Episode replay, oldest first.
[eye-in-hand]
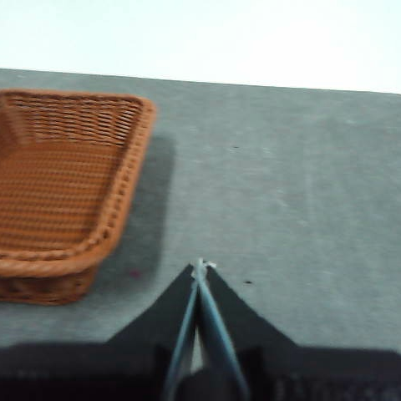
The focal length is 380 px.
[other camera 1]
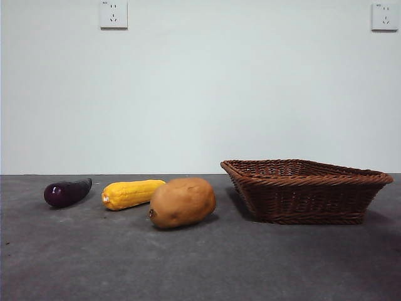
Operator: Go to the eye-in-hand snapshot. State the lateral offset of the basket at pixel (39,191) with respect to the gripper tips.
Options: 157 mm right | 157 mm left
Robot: 157 mm left
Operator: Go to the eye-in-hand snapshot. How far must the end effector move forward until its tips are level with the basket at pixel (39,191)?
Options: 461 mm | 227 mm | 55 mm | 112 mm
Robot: 227 mm
